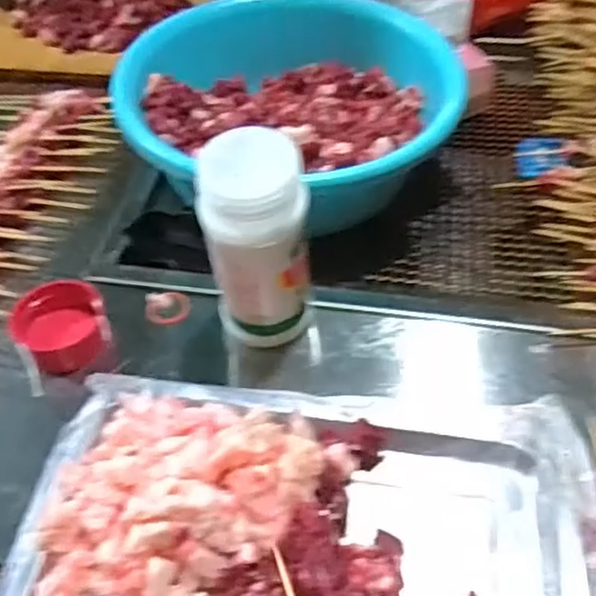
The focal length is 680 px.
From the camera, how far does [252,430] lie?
40.1 centimetres

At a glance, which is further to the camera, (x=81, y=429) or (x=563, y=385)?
(x=563, y=385)

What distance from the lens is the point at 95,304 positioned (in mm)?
493

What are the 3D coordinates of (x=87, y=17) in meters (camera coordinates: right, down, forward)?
(-0.231, -0.307, 0.734)

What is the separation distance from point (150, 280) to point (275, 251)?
0.602 ft

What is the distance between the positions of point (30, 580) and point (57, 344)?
171 millimetres

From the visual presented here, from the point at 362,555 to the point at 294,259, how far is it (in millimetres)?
180

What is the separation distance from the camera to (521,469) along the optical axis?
1.378ft

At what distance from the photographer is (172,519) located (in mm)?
371

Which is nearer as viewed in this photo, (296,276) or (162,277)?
(296,276)

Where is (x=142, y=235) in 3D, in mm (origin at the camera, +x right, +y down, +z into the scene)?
(-132, -53, 571)

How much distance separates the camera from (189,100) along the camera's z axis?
2.002 feet

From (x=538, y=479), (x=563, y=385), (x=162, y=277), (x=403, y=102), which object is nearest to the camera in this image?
(x=538, y=479)

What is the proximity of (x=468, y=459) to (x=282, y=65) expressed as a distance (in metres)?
0.444

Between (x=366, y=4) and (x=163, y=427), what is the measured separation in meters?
0.433

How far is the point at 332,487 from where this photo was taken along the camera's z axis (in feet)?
1.333

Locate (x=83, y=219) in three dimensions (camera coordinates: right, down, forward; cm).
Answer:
(-18.9, -7.0, 59.2)

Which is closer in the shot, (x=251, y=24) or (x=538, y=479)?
(x=538, y=479)

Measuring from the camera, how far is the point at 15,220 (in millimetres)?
578

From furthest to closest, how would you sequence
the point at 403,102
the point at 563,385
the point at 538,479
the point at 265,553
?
the point at 403,102
the point at 563,385
the point at 538,479
the point at 265,553

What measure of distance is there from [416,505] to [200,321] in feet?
0.754

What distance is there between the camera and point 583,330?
49.5 centimetres

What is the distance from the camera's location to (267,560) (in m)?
0.370
